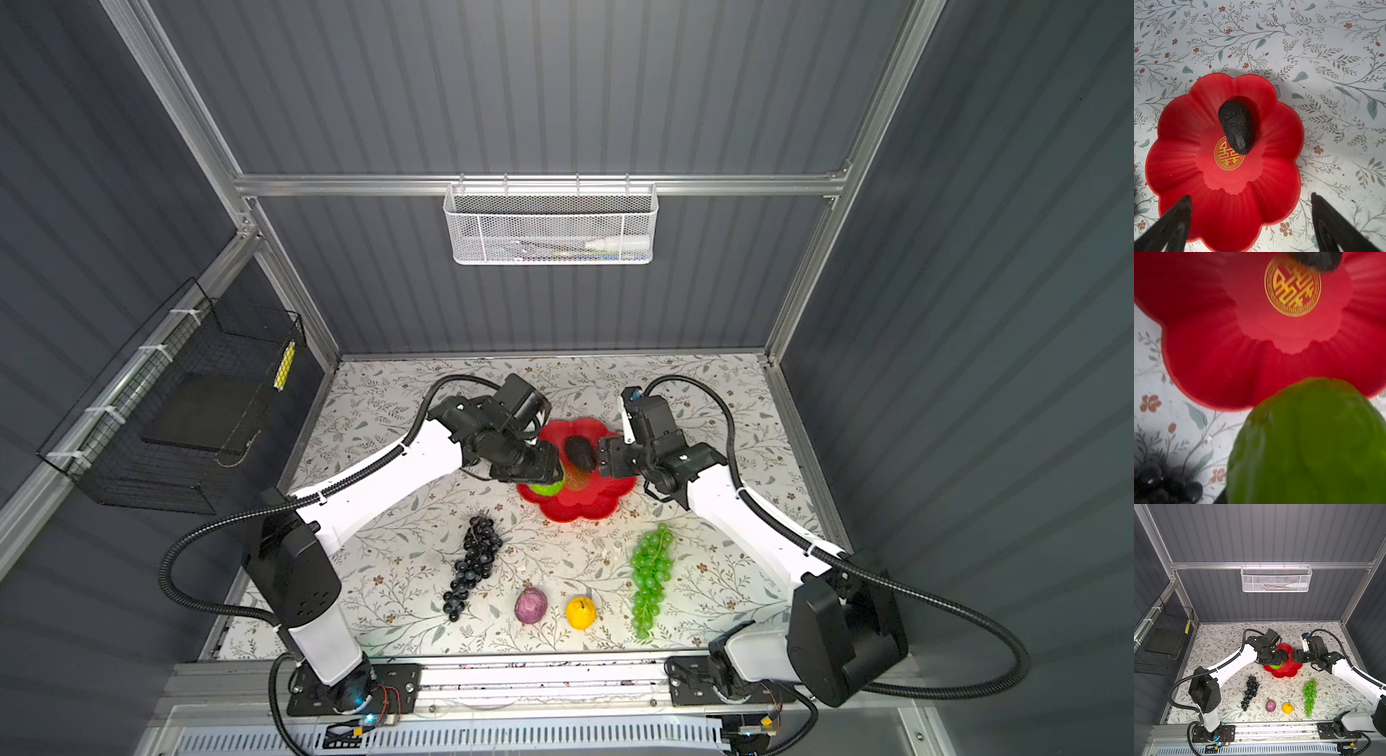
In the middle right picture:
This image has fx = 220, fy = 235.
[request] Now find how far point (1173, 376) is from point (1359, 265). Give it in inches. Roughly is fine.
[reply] Somewhere around 8in.
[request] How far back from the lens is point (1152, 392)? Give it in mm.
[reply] Close to 239mm.
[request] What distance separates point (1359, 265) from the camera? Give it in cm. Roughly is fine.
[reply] It's about 21cm away.
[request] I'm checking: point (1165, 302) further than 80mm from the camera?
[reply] Yes.
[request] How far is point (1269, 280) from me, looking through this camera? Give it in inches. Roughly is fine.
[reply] 9in from the camera.
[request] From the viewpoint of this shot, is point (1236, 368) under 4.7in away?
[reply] No.
